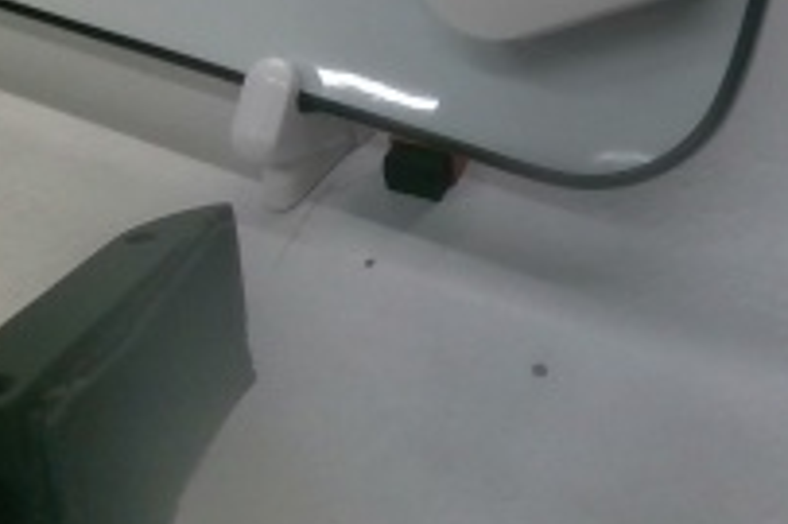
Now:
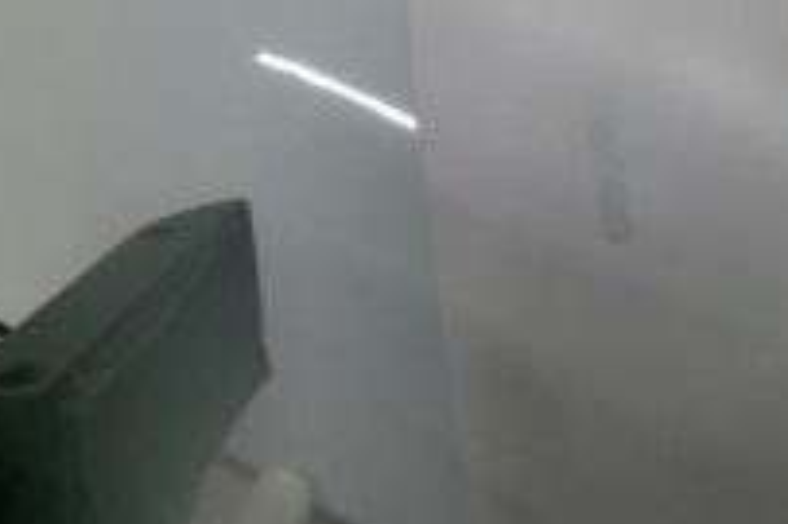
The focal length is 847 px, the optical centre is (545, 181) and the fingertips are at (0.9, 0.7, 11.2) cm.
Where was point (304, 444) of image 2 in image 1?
[286, 40]
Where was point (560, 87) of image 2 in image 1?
out of view
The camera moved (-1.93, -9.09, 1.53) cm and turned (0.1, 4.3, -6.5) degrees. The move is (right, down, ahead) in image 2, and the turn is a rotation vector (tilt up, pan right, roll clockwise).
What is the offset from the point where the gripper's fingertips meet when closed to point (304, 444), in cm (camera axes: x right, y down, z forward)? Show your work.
Match in image 1: (286, 40)
Lens distortion: small
Without the rotation = (286, 40) rotated by (-0.1, -4.3, 6.5) degrees = (233, 5)
Shift in y = 5 - 444 = -439 px
Pixels from centre = 5 - 181 = -176 px
Depth = (focal length * move down - pixels from centre * move ahead) / shift = (847 * (-9.09) - (-176) * 1.53) / (-439) = (-7699.23 - (-269.28)) / (-439) = -7429.95 / (-439) = 16.9 cm
Right of the camera = (x - centre x) * depth / focal length = (304 - 545) * 16.9 / 847 = -4.8 cm
Down from the camera = (y - centre y) * depth / focal length = (444 - 181) * 16.9 / 847 = 5.2 cm
Offset = (right, down, depth) - fingertips = (-4.8, 5.2, 16.9) - (0.9, 0.7, 11.2) = (-5.7, 4.5, 5.7) cm
Between the fingers? no
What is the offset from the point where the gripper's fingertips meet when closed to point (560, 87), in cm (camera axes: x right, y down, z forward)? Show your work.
Match in image 1: out of view, so can't triangulate
Estimated depth ~ 14.0 cm
Right of the camera = (x - centre x) * depth / focal length = (560 - 545) * 14.0 / 847 = 0.2 cm
Down from the camera = (y - centre y) * depth / focal length = (87 - 181) * 14.0 / 847 = -1.6 cm
Offset = (right, down, depth) - fingertips = (0.2, -1.6, 14.0) - (0.9, 0.7, 11.2) = (-0.7, -2.3, 2.8) cm
Between the fingers? no
